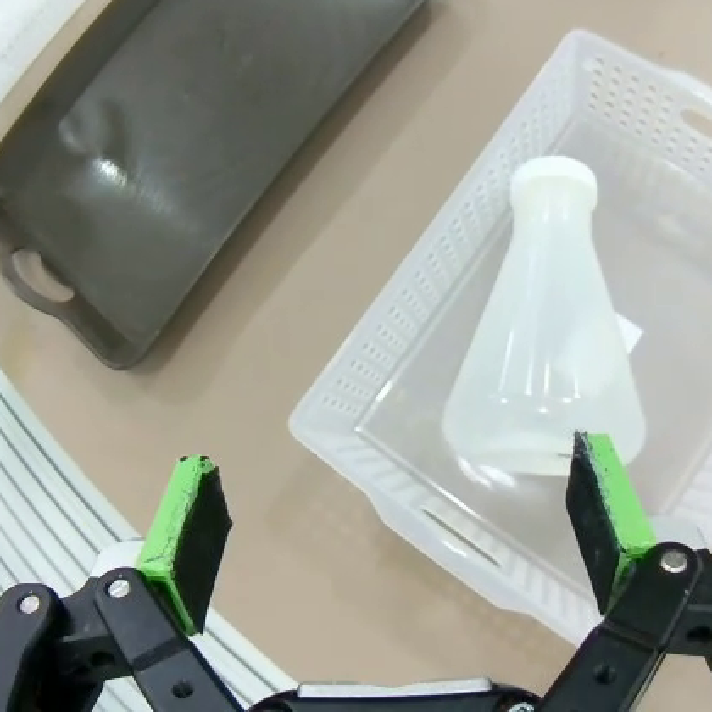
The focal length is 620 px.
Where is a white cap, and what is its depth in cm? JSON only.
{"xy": [551, 168], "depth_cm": 33.2}
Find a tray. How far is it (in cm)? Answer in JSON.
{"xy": [194, 89], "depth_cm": 46.5}
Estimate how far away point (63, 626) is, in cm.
8.4
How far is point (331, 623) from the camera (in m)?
0.356
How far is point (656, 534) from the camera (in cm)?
9.9
